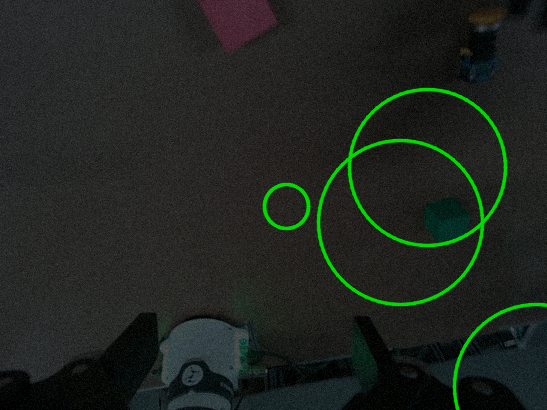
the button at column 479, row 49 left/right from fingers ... right 0.26 m
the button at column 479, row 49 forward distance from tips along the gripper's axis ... 0.26 m
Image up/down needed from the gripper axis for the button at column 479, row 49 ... up
